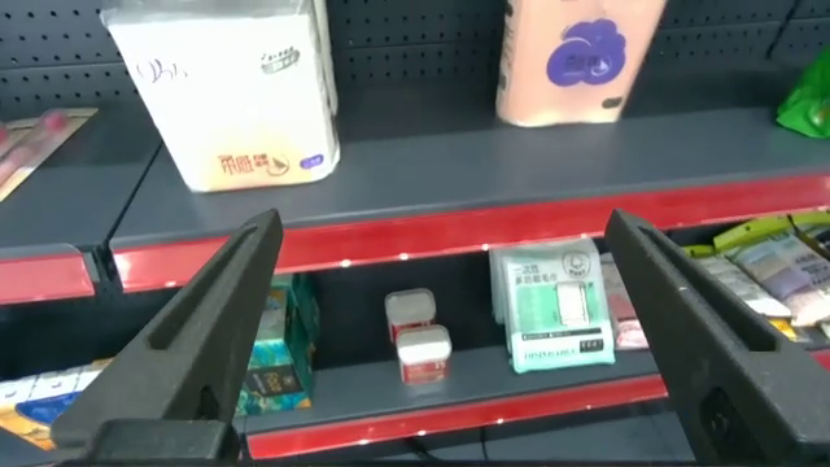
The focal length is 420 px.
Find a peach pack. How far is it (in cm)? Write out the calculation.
Pixel: (580, 59)
Opposite edges: (501, 63), (642, 63)
Size in pixels = 642 − 501 = 141 px
Actual size ≈ 15.5 cm
Distance from the camera = focal length × actual size ÷ size in pixels = 420 × 15.5 ÷ 141 = 46.2 cm
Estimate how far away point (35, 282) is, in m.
0.403
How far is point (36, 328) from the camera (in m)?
0.824
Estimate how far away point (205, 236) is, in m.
0.387
